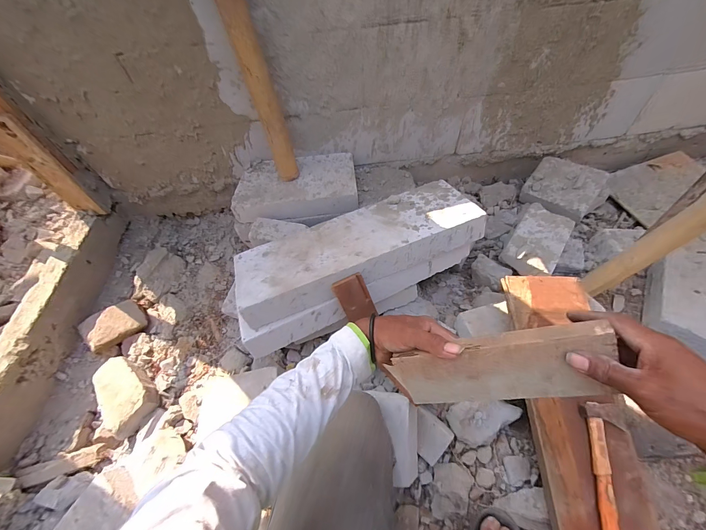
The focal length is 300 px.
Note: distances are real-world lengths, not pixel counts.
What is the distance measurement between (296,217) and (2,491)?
93.8 cm

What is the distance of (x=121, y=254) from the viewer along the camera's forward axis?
1144 millimetres

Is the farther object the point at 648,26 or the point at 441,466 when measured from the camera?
the point at 648,26

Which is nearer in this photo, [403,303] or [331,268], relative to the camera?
[331,268]

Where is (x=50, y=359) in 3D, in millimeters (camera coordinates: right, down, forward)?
(-887, 277, 882)

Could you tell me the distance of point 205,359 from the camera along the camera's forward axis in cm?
92.2

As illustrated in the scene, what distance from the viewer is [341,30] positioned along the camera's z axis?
0.758 meters

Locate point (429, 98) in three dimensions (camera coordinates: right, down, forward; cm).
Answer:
(23.8, -51.6, 93.3)

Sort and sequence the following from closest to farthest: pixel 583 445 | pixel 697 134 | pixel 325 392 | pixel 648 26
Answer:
1. pixel 325 392
2. pixel 583 445
3. pixel 648 26
4. pixel 697 134

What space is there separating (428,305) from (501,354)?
521 mm

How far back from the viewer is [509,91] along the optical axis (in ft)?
3.102

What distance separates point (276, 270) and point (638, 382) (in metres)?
0.627

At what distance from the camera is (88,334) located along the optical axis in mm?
915

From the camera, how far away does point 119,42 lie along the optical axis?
29.79 inches

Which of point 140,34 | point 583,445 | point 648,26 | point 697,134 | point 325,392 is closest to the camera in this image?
point 325,392

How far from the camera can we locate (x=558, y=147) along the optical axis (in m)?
1.138

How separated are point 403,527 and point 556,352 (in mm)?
551

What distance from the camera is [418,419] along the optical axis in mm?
669

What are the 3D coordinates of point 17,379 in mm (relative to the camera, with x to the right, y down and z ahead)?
(-885, 301, 794)

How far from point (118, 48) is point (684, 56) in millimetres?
1623

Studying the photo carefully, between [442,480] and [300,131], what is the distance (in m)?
1.027

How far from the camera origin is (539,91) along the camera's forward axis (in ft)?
3.133
